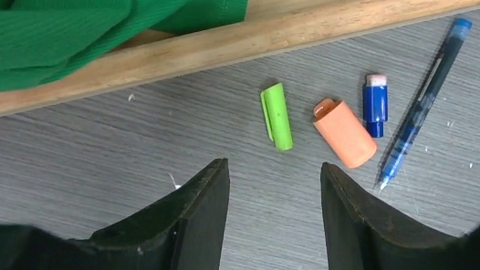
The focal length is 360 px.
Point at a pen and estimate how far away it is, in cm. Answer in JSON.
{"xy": [449, 49], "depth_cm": 22.5}
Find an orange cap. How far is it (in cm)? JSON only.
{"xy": [336, 121], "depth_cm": 21.7}
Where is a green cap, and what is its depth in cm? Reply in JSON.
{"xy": [273, 98], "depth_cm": 22.0}
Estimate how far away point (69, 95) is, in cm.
17.4
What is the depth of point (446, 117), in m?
0.24
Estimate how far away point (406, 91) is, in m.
0.23
